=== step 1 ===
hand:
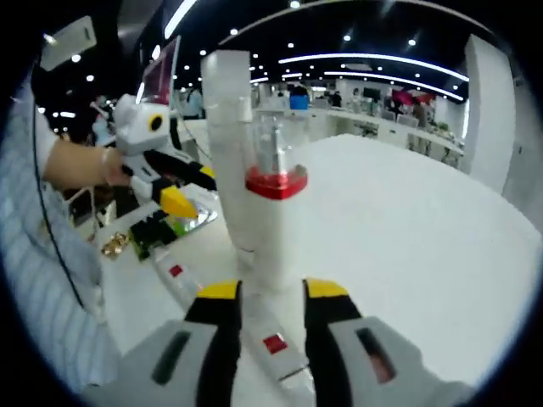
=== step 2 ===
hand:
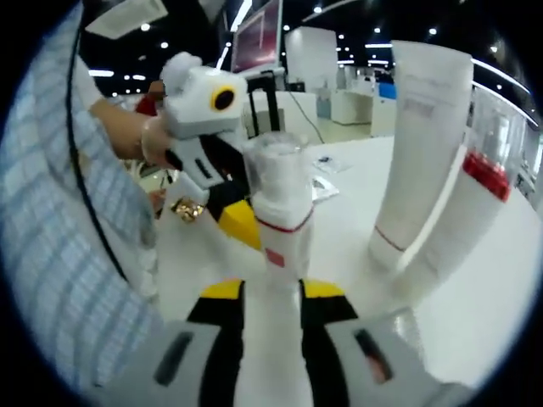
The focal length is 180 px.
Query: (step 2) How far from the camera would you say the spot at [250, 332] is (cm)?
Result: 11.5 cm
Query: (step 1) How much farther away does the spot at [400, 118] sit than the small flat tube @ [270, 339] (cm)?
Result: 206.6 cm
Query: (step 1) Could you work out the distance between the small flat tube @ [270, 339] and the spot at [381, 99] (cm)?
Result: 515.4 cm
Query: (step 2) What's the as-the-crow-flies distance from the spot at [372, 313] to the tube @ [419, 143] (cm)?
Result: 13.5 cm
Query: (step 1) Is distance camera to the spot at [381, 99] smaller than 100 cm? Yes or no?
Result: no
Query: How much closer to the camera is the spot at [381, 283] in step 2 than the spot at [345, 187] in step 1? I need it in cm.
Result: 24.0 cm
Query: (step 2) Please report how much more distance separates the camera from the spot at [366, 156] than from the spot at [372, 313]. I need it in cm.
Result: 22.8 cm
